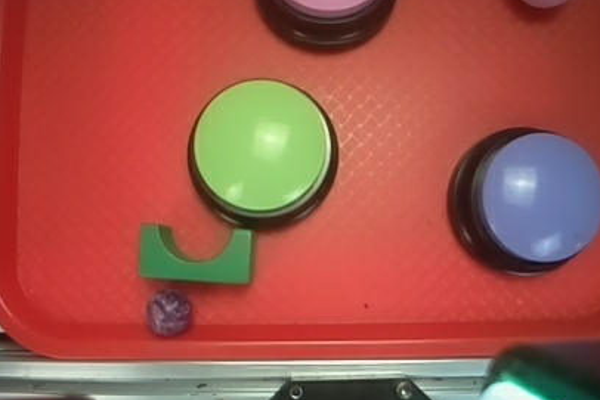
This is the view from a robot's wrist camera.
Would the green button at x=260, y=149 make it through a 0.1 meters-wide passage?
yep

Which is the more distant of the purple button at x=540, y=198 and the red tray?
the red tray

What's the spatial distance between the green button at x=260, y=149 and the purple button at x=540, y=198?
around 0.154 meters

